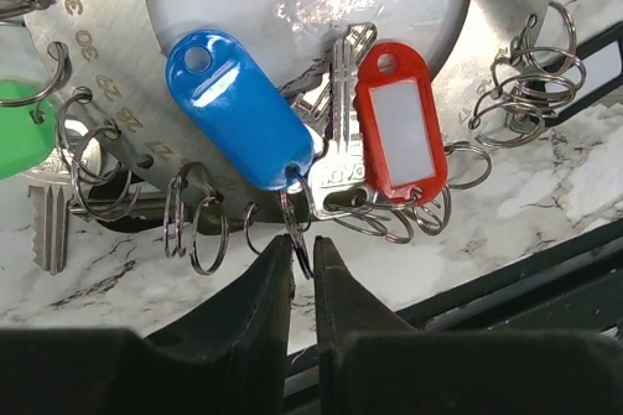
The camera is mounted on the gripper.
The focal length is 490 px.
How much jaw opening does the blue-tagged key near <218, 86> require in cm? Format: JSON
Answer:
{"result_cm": 2.2}
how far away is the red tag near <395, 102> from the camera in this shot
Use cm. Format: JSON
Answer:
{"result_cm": 14.2}
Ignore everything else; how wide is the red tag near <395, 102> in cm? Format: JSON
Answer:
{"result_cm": 2.3}
